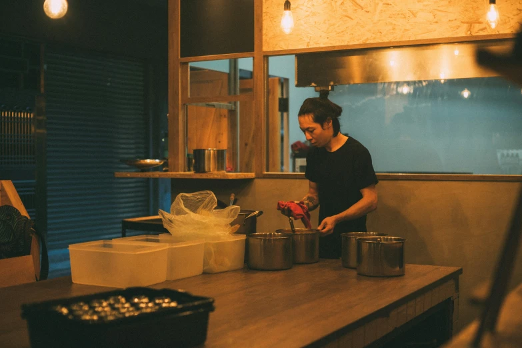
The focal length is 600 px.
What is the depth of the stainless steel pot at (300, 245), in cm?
288.3
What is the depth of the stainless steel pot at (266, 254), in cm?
268.4
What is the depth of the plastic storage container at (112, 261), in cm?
231.2
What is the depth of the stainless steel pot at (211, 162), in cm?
494.1
